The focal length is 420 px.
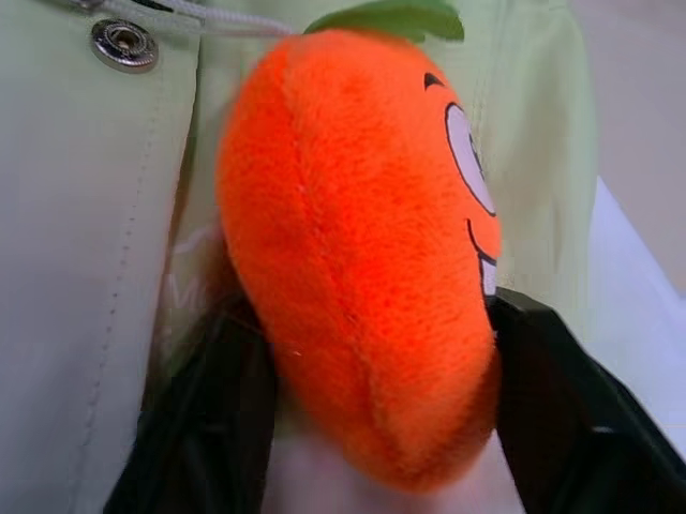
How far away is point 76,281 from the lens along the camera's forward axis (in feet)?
0.22

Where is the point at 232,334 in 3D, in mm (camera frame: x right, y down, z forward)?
(-17, 13, 69)

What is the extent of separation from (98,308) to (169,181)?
0.03 metres

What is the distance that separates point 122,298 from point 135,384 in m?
0.01

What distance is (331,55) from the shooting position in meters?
0.07

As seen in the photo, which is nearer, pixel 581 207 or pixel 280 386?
pixel 280 386

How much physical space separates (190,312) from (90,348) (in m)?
0.02

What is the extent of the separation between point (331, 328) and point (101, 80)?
0.07m

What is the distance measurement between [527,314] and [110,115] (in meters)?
0.09

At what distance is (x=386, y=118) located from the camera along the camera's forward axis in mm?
72

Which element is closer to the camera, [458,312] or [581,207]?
[458,312]

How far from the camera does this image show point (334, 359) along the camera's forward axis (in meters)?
0.07

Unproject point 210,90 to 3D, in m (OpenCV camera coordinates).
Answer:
(-0.029, -0.037, 0.095)

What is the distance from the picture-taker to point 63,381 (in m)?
0.07

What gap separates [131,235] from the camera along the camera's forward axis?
0.07 m

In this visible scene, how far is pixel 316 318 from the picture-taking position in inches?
2.64

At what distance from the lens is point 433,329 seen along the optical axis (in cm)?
6.8

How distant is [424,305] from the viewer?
0.07 metres

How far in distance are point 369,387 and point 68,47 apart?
88mm

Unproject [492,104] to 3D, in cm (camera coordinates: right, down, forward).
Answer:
(4.8, -4.7, 12.9)

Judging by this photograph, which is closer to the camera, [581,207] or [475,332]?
[475,332]
